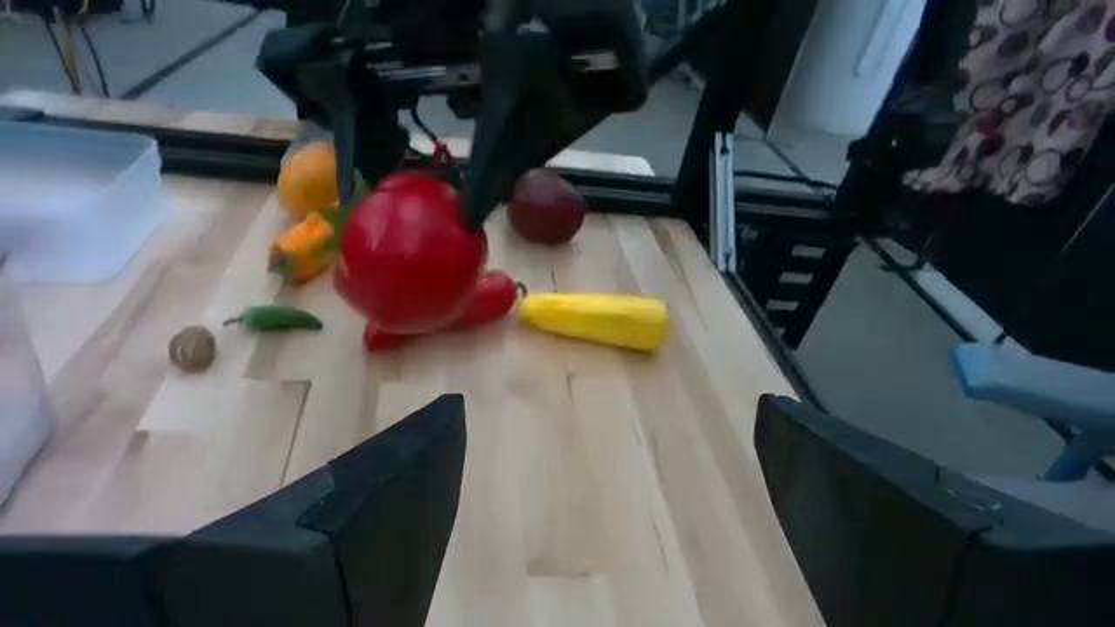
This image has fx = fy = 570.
Input: If the tomato seen at (412,260) gets picked up only if it is not closer to the camera than the fruit seen at (547,208), does the tomato seen at (412,260) get picked up?
Output: No.
Input: Would the tomato seen at (412,260) need a longer hook than the fruit seen at (547,208) to pull it in to the camera?
Output: No.
